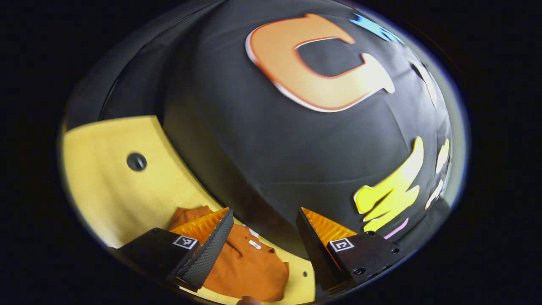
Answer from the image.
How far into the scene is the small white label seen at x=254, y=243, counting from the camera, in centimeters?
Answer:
It's about 34.1 cm away.
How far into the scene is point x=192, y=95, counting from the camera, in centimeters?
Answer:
It's about 23.1 cm away.
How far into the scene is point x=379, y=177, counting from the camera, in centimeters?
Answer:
It's about 23.8 cm away.
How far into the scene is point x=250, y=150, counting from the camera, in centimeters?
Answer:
It's about 25.3 cm away.
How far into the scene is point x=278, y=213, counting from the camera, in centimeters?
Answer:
It's about 29.5 cm away.
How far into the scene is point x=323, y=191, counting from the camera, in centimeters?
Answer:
It's about 26.6 cm away.
